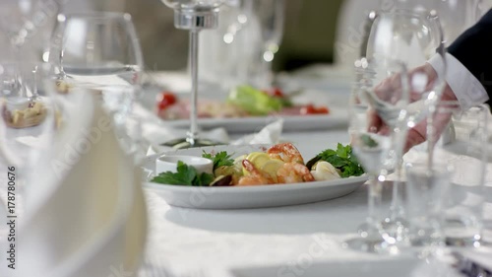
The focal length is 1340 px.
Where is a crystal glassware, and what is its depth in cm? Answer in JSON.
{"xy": [374, 146], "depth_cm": 134.2}
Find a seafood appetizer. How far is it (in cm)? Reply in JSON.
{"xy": [267, 168], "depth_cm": 151.7}
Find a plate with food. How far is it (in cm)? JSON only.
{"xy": [254, 176], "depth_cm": 149.1}
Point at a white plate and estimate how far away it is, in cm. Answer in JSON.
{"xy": [248, 192], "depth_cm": 146.6}
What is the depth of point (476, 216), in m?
1.379
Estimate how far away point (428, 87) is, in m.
1.401
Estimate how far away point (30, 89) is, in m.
1.646
